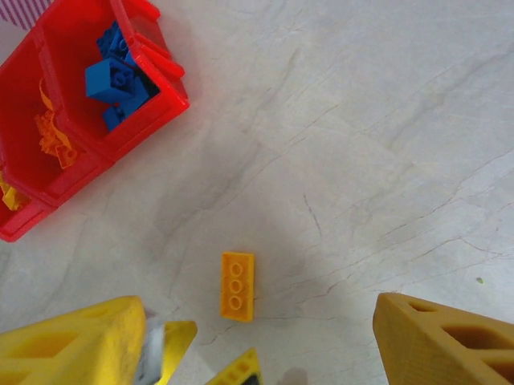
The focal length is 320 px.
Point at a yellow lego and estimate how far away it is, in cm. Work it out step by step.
Position in the image: (236, 306)
Opposite edges: (236, 320), (238, 252)
Span in the image = √((238 − 236)² + (320 − 252)²) = 68 px
Real span ≈ 6.5 cm
Distance = focal length × real span ÷ span in the image = 320 × 6.5 ÷ 68 = 30.6 cm
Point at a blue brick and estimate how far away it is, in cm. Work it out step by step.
Position in the image: (109, 79)
Opposite edges: (86, 80), (132, 80)
Span in the image = 132 − 86 = 46 px
Real span ≈ 4.7 cm
Distance = focal length × real span ÷ span in the image = 320 × 4.7 ÷ 46 = 32.7 cm
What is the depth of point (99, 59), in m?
0.403
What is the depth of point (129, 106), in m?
0.350
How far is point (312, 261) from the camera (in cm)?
28.5
